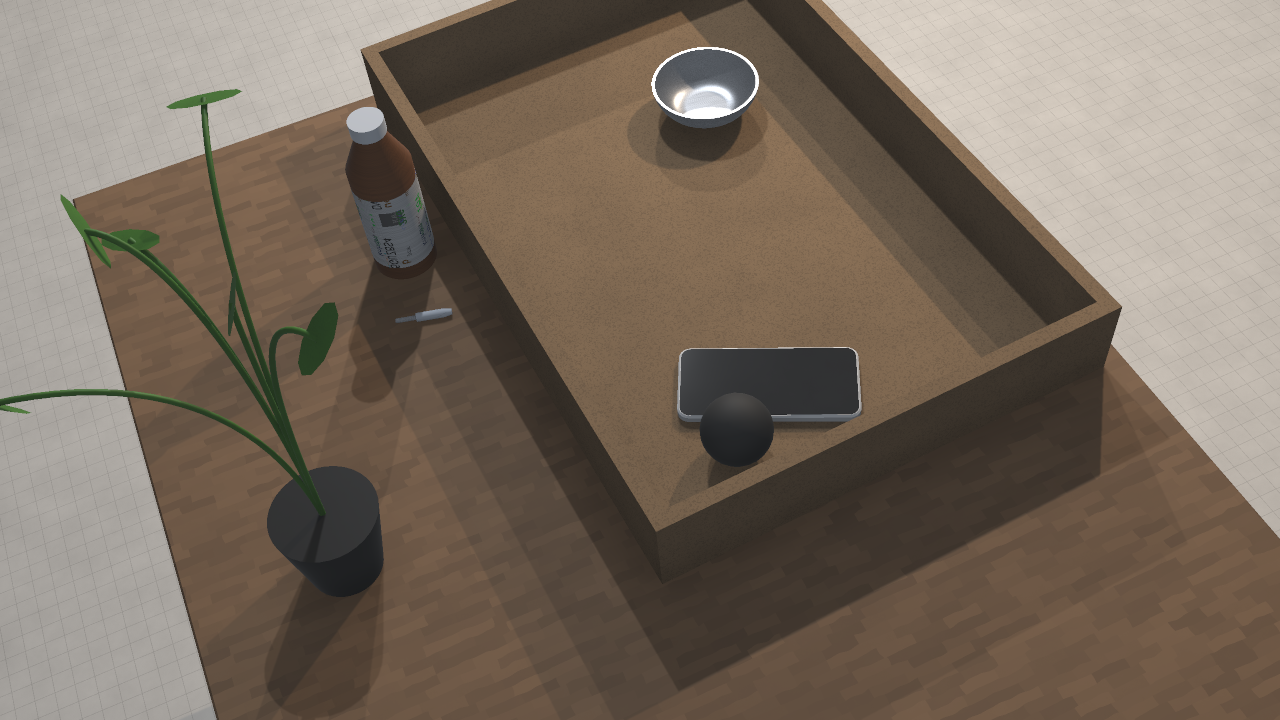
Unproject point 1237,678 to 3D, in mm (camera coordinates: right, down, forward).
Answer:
(408, 217, 969)

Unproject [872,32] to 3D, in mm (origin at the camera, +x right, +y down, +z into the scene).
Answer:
(406, -572, 2478)

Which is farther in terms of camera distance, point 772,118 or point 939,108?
point 939,108

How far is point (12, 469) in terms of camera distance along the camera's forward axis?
2.03m

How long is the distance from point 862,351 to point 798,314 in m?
0.07

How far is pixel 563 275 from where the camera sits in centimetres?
123.4

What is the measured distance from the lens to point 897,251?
1.22 meters

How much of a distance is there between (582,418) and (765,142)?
38.6 cm

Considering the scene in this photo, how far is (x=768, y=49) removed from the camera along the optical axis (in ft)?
4.58

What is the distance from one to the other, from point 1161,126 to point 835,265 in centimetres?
129.7

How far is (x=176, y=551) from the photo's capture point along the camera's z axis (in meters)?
1.09

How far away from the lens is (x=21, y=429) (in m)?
2.08

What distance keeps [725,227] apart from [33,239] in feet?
4.93

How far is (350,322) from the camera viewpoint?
1222mm

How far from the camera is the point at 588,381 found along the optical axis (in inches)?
45.70

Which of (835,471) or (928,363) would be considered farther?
(928,363)

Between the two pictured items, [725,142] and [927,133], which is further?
[725,142]

